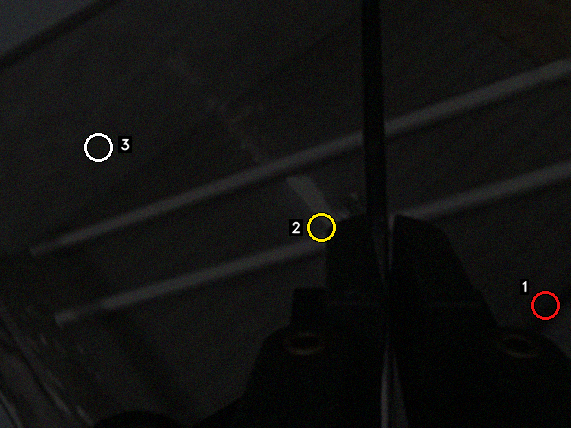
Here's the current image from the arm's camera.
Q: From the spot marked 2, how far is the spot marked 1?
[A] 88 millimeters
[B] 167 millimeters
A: A
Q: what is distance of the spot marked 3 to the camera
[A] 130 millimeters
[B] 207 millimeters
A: B
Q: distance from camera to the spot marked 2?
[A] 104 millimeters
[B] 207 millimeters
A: B
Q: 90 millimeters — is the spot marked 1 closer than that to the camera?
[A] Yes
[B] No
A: B
